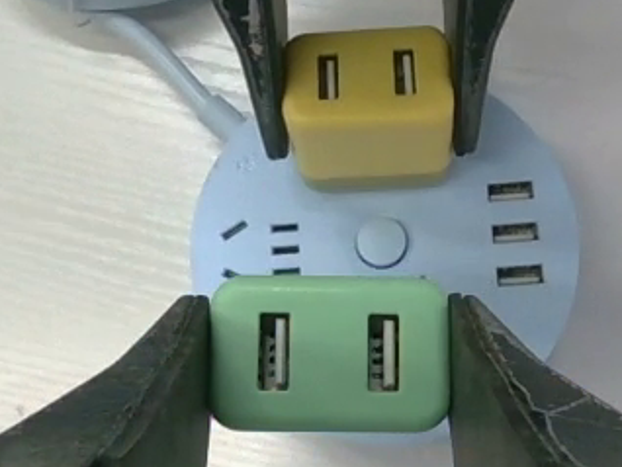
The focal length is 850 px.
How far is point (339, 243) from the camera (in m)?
0.24
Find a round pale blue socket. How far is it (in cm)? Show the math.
Pixel: (480, 231)
Endpoints: (211, 170), (580, 240)
Span in the image = √((580 − 211)² + (240 − 170)²) = 376 px
Physical span ≈ 10.7 cm
Distance = focal length × physical span / span in the image = 850 × 10.7 / 376 = 24.2 cm
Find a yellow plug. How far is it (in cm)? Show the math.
Pixel: (370, 81)
Endpoints: (284, 114), (452, 103)
Span in the image = √((452 − 284)² + (114 − 103)²) = 168 px
Physical span ≈ 3.9 cm
Distance = focal length × physical span / span in the image = 850 × 3.9 / 168 = 19.7 cm
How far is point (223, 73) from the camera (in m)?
0.28
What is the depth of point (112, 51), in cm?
28.5
